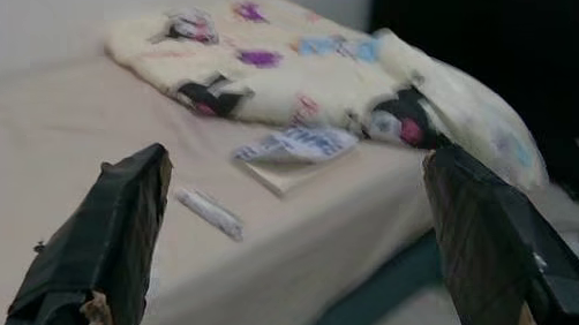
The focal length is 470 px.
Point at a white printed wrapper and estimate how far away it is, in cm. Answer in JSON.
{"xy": [295, 145], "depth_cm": 89.6}
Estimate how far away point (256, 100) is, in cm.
96.1
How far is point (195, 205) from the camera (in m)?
0.773
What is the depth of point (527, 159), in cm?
92.3
